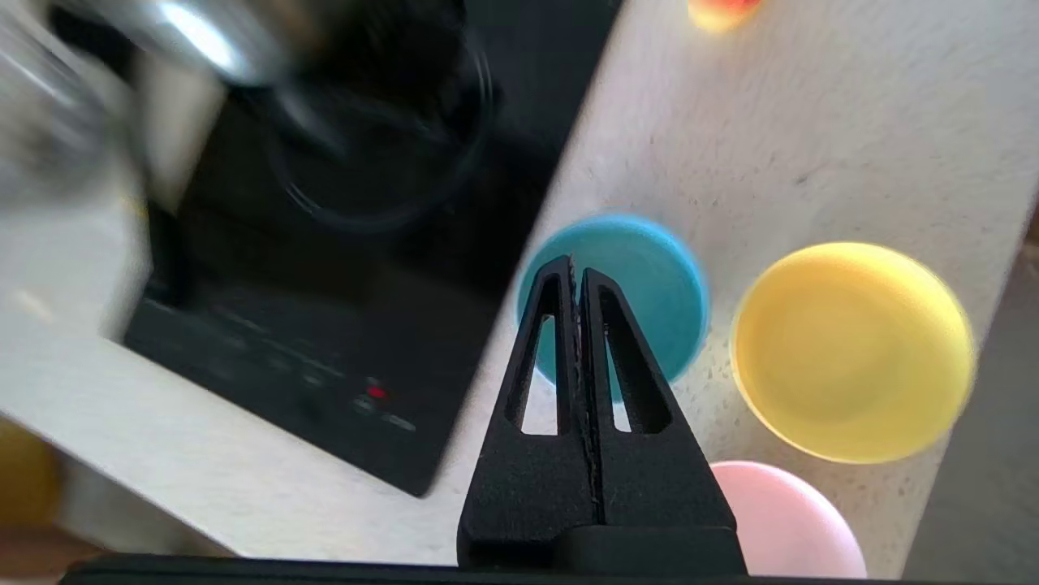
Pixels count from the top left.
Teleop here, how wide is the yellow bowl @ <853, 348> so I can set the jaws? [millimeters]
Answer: Approx. 125 mm.
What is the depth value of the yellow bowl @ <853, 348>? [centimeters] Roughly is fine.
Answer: Approx. 33 cm.
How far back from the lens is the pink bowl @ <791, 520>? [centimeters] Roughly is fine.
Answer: Approx. 31 cm.
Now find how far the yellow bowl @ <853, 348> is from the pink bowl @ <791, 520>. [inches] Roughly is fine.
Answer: Approx. 4 in.
